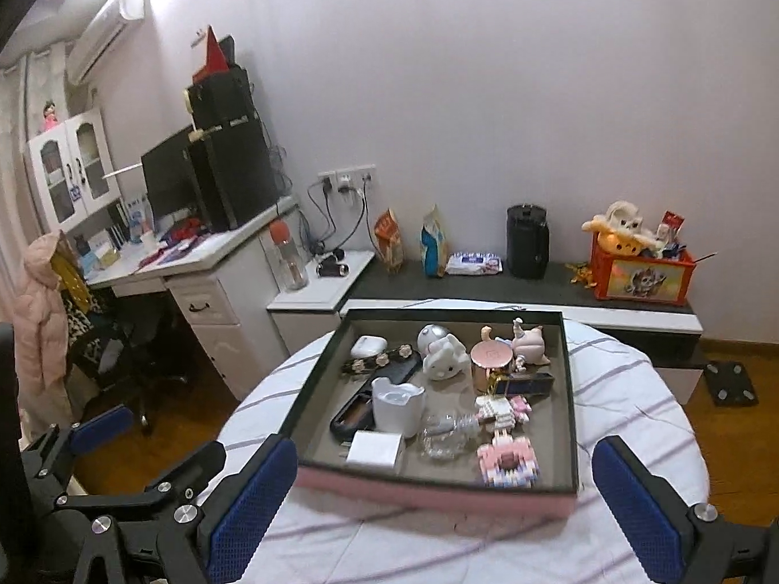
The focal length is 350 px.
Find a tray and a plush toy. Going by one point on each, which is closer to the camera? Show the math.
Tray: pixel (418, 482), depth: about 26.5 cm
Plush toy: pixel (447, 355), depth: about 39.3 cm
Compare the depths: 26.5 < 39.3
Answer: tray
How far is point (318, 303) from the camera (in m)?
1.129
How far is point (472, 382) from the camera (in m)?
0.411
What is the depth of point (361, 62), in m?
0.897
